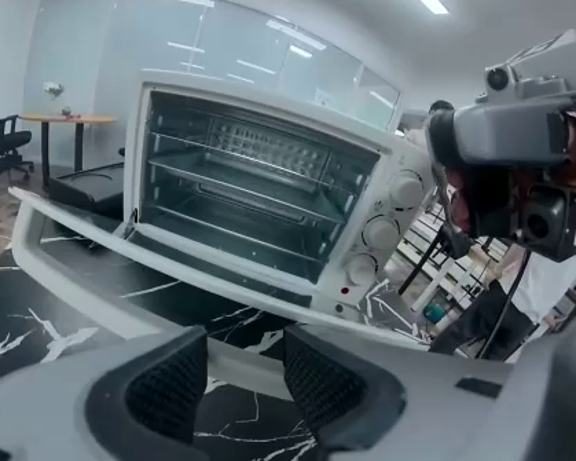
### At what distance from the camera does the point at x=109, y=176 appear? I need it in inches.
12.5 inches

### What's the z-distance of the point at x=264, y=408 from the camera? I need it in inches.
6.9 inches

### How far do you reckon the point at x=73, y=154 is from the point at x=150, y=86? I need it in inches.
115.7 inches

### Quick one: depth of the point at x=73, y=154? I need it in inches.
64.1 inches

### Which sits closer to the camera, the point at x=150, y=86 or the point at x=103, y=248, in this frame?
the point at x=150, y=86

